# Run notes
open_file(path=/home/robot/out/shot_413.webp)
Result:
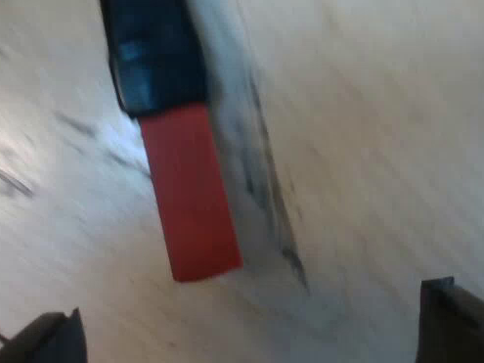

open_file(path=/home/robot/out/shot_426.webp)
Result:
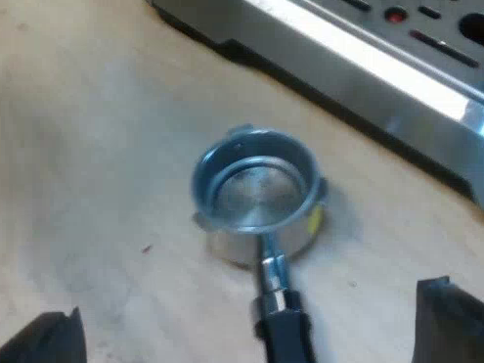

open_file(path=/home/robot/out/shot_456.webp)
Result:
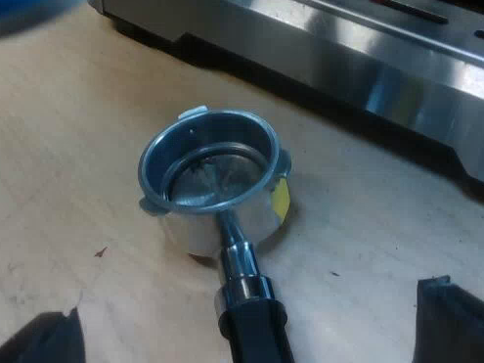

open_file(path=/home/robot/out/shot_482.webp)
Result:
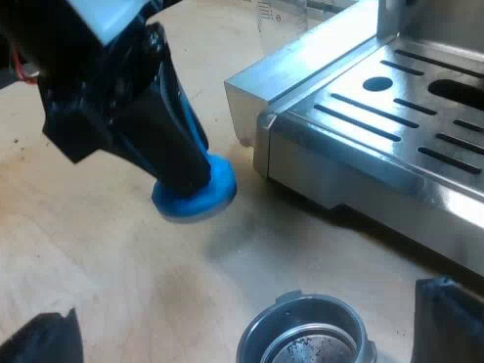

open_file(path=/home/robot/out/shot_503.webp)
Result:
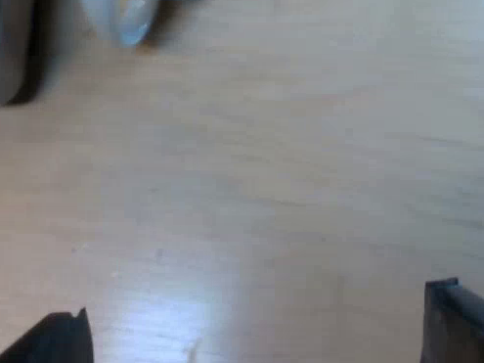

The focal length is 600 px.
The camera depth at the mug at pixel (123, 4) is 295 mm.
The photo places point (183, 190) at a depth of 328 mm.
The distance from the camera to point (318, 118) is 329 mm.
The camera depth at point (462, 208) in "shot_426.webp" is 300 mm.
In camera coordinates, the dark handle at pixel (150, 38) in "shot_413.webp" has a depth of 158 mm.
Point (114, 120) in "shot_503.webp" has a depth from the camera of 336 mm.
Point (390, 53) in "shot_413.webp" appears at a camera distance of 189 mm.
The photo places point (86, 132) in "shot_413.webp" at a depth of 188 mm.
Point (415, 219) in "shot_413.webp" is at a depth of 196 mm.
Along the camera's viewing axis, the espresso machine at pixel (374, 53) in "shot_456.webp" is 254 mm out.
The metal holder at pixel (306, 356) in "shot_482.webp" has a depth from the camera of 272 mm.
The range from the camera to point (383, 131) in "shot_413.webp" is 192 mm.
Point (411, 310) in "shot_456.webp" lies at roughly 233 mm from the camera.
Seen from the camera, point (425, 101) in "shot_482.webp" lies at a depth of 359 mm.
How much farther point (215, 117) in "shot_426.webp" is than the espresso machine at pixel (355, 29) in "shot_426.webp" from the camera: 49 mm.
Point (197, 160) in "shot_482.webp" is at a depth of 319 mm.
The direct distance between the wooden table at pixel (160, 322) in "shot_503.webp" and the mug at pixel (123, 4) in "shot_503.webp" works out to 164 mm.
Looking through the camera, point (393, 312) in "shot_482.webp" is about 313 mm away.
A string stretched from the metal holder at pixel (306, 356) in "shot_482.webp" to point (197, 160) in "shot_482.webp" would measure 116 mm.
